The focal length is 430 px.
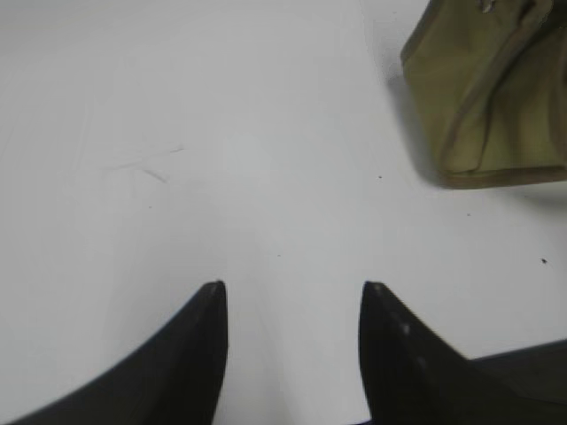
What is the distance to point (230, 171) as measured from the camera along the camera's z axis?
40.9 centimetres

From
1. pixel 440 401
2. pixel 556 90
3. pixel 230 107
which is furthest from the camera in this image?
pixel 230 107

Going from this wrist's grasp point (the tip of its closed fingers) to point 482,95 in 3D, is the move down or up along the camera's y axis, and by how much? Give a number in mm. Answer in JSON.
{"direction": "up", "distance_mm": 104}

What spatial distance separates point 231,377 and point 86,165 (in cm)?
23.7

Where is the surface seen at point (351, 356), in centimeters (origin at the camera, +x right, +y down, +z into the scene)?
(5.1, 11.8, 32.6)

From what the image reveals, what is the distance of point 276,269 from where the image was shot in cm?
36.1

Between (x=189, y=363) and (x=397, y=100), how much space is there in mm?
418

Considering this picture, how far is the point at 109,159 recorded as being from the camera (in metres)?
0.41

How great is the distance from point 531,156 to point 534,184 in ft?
0.24

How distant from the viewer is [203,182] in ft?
1.32

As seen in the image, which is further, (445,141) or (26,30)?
(26,30)

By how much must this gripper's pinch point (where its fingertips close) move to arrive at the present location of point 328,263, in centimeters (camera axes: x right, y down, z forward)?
(3.5, 2.3, 24.3)

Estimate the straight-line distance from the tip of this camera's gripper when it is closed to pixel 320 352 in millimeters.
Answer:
225

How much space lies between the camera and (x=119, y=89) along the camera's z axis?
0.46 meters

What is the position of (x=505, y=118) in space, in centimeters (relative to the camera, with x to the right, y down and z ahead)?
(16.7, -6.0, 33.1)

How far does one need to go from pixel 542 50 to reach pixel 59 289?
38.6 centimetres

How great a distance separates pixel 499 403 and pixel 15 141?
46.9cm

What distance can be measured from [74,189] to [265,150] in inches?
6.98

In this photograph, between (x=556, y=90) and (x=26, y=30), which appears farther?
(x=26, y=30)

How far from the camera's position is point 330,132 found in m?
0.43

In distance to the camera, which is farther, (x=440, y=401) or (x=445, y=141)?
(x=445, y=141)

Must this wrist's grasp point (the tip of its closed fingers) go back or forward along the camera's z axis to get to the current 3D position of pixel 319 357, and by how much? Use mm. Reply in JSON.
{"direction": "forward", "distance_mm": 205}

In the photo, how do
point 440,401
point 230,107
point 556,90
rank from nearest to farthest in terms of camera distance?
1. point 440,401
2. point 556,90
3. point 230,107

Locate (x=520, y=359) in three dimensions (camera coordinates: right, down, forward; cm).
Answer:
(17.5, 11.9, 32.5)

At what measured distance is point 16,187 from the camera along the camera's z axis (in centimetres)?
39.8

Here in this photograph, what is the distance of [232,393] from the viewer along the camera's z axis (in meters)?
0.31

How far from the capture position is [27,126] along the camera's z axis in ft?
1.42
